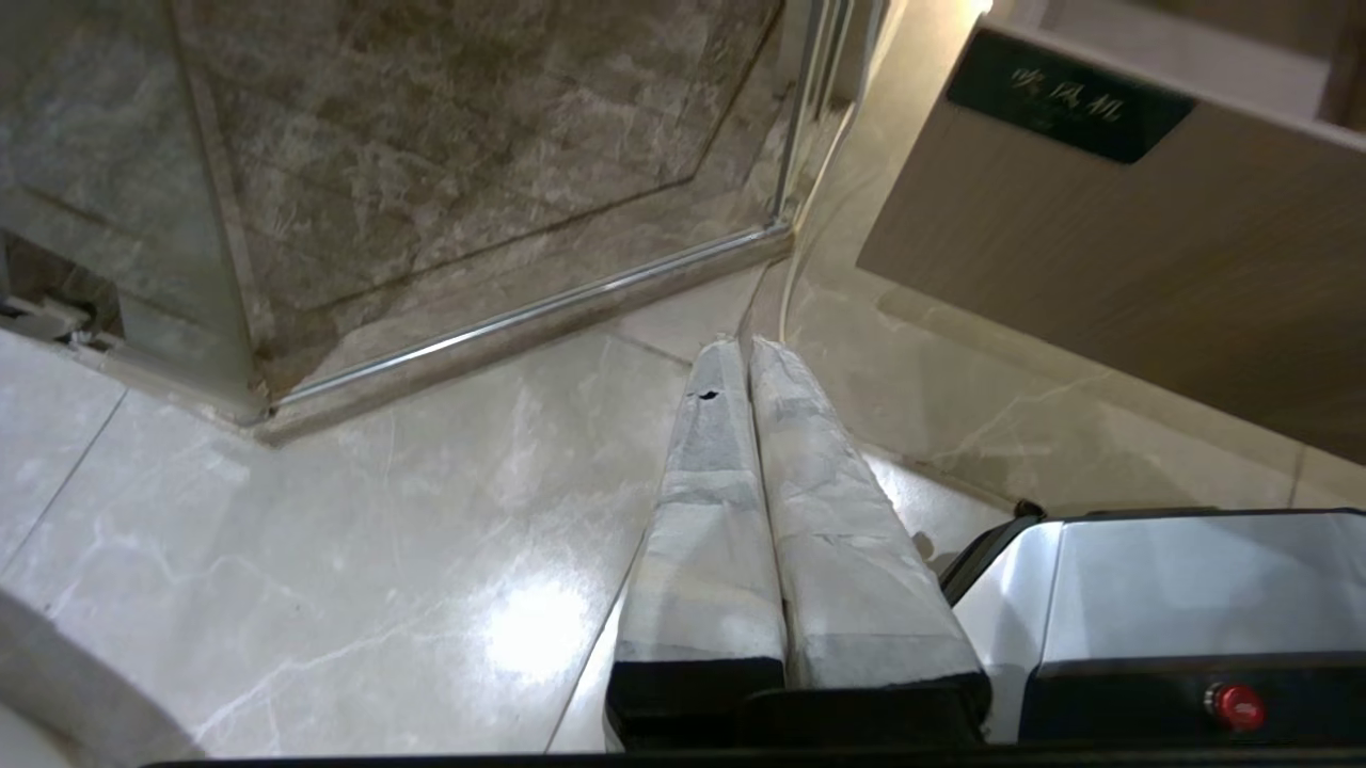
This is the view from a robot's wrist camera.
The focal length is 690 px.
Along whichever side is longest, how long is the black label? Around 9.4cm, longest side.
